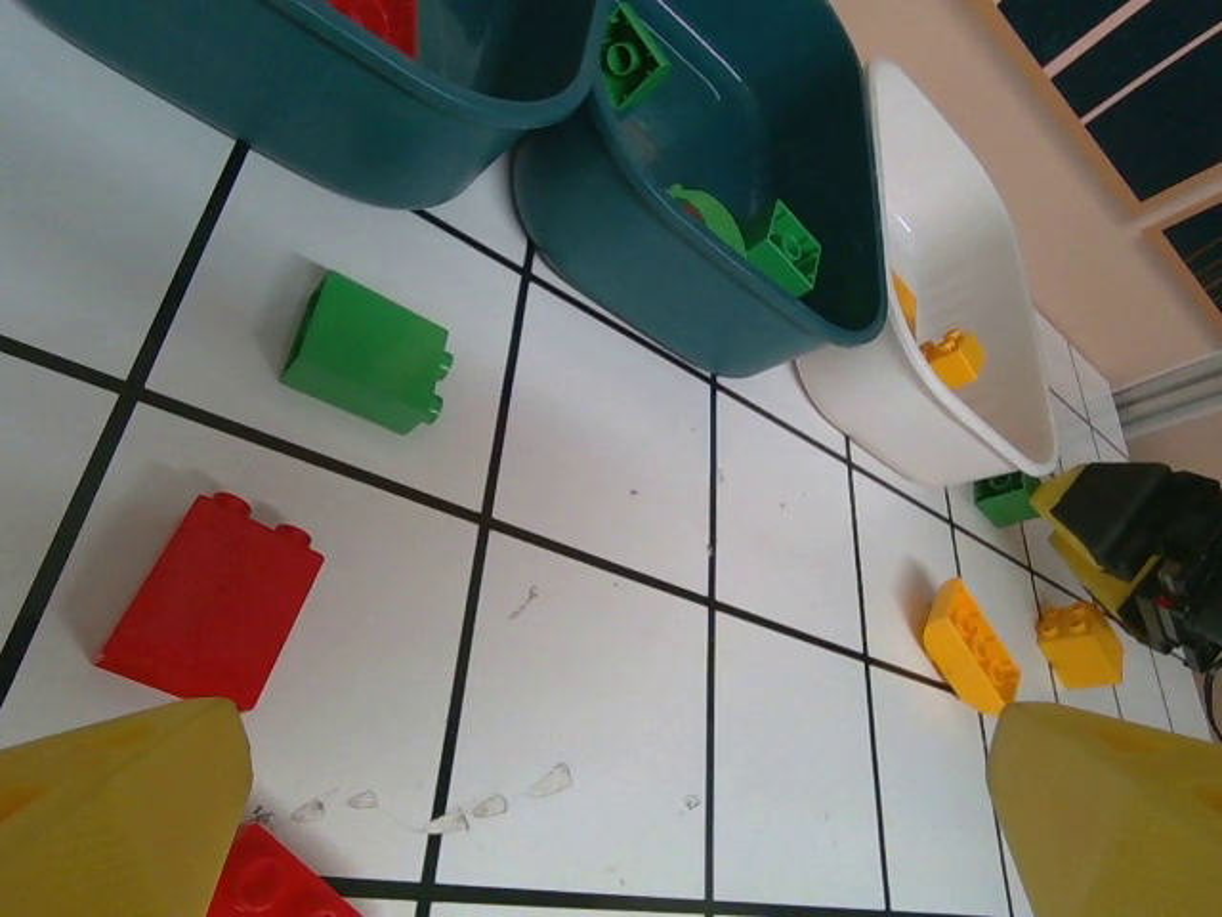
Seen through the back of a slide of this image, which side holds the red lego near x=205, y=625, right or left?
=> right
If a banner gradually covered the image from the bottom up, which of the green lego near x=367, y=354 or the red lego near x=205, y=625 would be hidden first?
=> the red lego
